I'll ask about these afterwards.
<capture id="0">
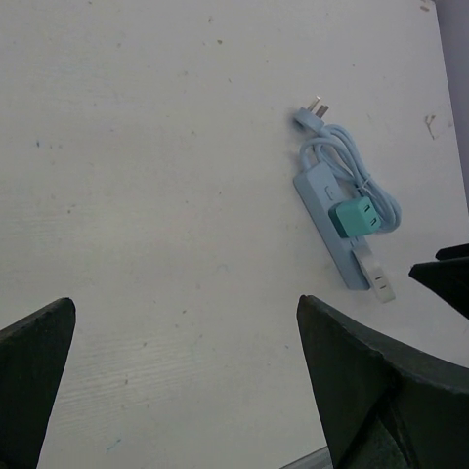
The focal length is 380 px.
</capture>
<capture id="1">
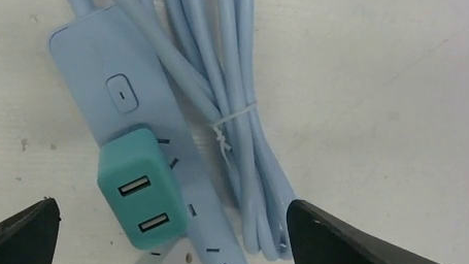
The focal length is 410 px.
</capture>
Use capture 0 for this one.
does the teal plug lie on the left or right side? right
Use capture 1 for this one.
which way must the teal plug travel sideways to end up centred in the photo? right
